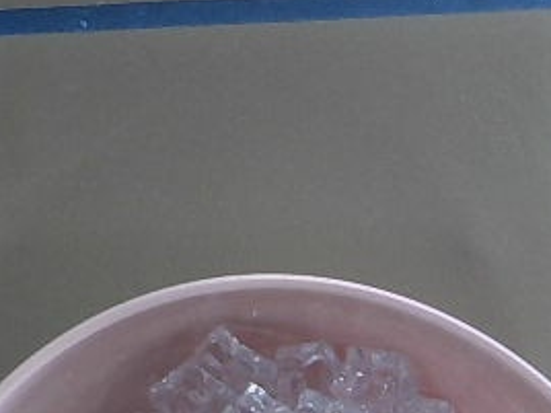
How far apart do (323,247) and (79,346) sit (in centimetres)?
12.3

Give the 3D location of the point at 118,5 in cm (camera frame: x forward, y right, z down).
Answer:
(34.8, -5.9, -7.5)

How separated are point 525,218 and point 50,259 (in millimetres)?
170

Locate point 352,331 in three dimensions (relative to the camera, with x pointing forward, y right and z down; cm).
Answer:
(28.5, 2.2, 3.6)

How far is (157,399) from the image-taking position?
30.5 cm

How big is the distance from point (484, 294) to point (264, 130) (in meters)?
0.10

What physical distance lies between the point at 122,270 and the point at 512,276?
13.8cm

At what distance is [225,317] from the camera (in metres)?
0.28

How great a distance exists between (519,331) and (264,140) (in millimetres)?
110

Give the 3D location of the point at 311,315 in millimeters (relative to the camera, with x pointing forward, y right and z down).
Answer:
(274, 10, 30)

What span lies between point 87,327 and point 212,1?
0.15 meters

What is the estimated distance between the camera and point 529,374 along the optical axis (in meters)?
0.25

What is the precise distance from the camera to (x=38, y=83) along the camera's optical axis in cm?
34.6

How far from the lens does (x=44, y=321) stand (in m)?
0.34

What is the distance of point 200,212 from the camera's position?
0.35 m

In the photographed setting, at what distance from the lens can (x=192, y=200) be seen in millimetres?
347

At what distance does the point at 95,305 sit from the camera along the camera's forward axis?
13.54 inches

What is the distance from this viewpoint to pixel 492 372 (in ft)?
0.85
